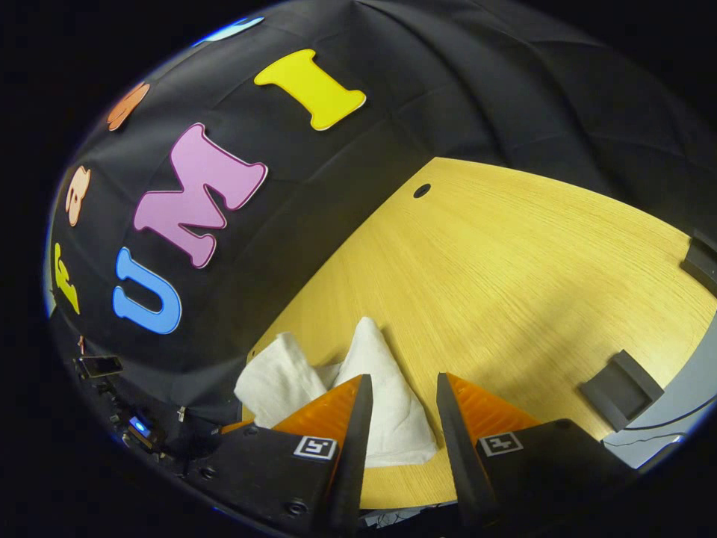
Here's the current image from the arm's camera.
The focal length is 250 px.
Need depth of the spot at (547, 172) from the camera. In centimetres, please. The range from the camera to the spot at (547, 172) is 51.4 cm.
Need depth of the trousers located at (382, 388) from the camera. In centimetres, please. The range from the camera to the trousers located at (382, 388) is 26.1 cm.
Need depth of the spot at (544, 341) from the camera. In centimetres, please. The range from the camera to the spot at (544, 341) is 17.5 cm.
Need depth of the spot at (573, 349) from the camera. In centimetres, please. The range from the camera to the spot at (573, 349) is 14.3 cm.
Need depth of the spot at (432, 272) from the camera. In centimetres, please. The range from the camera to the spot at (432, 272) is 38.1 cm.
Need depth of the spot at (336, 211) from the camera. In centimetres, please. The range from the camera to the spot at (336, 211) is 70.0 cm.
